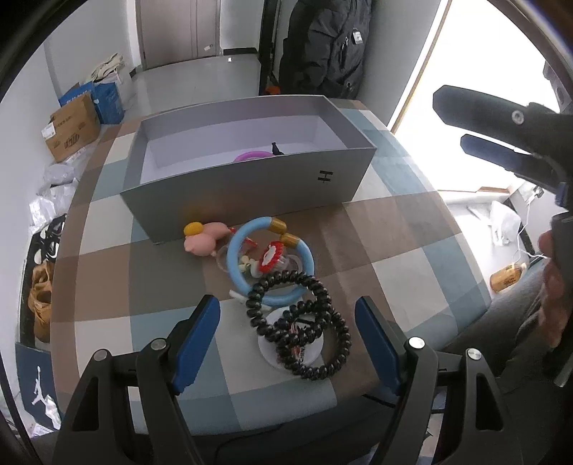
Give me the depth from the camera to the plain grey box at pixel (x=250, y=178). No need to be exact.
approximately 13 centimeters
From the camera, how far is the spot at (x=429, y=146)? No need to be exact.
approximately 47 centimeters
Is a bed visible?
nope
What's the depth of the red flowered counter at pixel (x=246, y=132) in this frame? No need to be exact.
I can't tell, because I don't see any red flowered counter.
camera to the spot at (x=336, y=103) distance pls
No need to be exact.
approximately 30 centimeters
